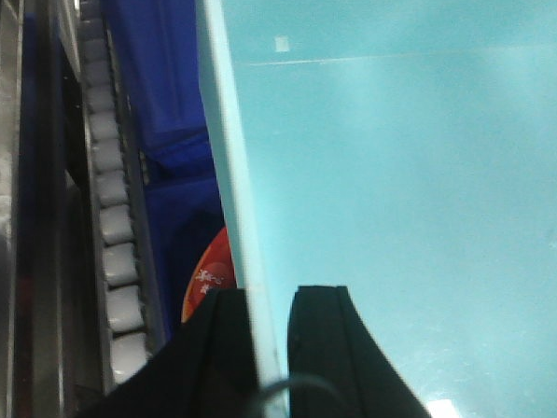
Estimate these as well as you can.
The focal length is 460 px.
Of the dark blue crate at (168, 122) and the blue bin at (401, 169), which lies nearer to the camera? Answer: blue bin
Farther one, the white roller track at (112, 234) or pixel (529, 328)? Answer: white roller track at (112, 234)
Would you say pixel (459, 45) is behind pixel (514, 385), depth-wise, from the camera's view? Answer yes or no. Answer: yes
what is distance between the white roller track at (112, 234) and the dark blue crate at (168, 122)
Give it in cm. Answer: 12.8
